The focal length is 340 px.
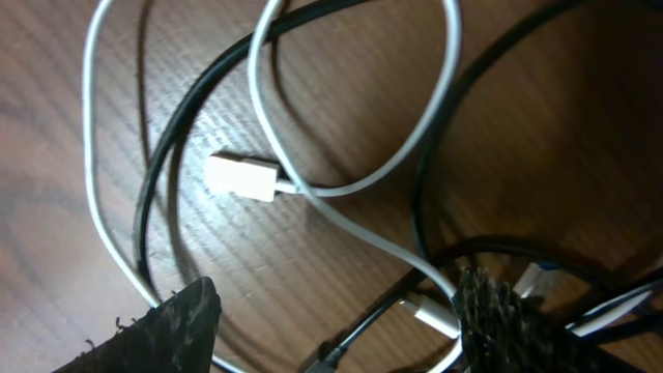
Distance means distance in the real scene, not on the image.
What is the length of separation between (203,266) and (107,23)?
0.098 meters

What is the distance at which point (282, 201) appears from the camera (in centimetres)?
13.0

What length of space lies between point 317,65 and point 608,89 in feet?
0.305

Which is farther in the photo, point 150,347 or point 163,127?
point 163,127

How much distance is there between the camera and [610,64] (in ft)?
0.338

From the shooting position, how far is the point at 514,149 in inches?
4.48

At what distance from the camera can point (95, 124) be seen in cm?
12.9

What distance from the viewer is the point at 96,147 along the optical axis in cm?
13.2

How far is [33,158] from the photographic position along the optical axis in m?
0.137

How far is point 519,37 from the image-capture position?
4.08 inches

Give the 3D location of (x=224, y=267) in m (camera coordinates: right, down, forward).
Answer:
(-0.044, 0.035, 0.142)

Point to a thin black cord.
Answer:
[166, 150]

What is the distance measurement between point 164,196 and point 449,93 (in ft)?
0.374

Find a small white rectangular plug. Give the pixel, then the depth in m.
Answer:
(240, 177), 0.125 m

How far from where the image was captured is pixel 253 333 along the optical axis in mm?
151

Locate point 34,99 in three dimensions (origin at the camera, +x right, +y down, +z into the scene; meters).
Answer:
(-0.113, -0.033, 0.129)

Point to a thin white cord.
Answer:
(310, 194)

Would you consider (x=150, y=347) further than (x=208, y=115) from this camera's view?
No

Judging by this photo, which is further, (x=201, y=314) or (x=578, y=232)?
(x=578, y=232)

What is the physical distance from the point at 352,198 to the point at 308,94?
0.134 ft
